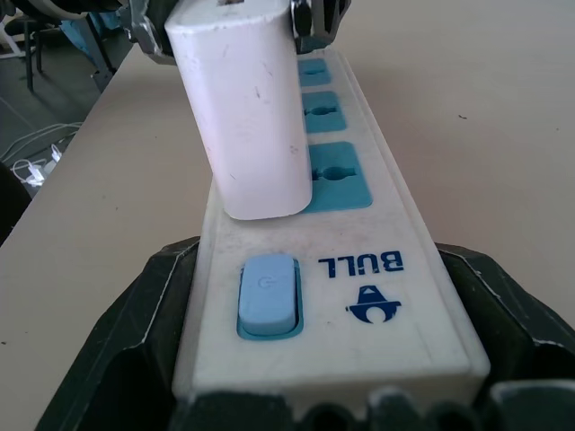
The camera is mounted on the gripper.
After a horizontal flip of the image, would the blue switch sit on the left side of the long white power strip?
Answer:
No.
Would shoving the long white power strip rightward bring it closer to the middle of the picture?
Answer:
No.
